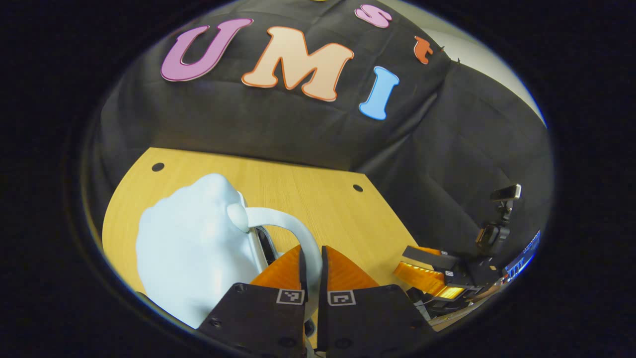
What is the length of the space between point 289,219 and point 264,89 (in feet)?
1.557

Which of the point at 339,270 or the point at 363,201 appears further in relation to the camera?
the point at 363,201

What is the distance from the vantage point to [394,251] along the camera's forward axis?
0.463 metres

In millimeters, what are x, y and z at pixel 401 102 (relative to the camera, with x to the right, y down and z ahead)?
(385, -412, 567)

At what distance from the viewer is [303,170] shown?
0.661m

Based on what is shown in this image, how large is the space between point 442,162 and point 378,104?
50.7 cm

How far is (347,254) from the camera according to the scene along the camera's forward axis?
0.389m

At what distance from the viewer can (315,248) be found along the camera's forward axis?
0.118m

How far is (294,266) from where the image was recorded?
0.319ft

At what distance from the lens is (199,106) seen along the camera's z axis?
1.169ft

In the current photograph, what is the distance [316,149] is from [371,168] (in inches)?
13.68

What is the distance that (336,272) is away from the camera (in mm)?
91

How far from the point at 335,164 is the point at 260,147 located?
1.144ft

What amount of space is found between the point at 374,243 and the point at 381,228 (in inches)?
3.94

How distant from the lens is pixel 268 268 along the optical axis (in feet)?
0.304

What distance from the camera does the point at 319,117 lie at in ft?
1.752

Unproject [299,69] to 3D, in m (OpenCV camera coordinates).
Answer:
(-0.055, -0.401, 0.379)

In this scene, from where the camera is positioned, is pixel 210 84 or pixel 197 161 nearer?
pixel 210 84

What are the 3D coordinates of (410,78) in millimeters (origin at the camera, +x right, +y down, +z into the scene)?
(426, -540, 486)

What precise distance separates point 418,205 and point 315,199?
67.7 centimetres

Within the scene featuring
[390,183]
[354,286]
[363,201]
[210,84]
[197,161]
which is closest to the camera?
[354,286]

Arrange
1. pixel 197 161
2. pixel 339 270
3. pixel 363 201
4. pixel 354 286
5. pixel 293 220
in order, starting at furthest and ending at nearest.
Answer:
pixel 363 201 > pixel 197 161 > pixel 293 220 > pixel 339 270 > pixel 354 286

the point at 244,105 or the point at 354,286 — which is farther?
the point at 244,105
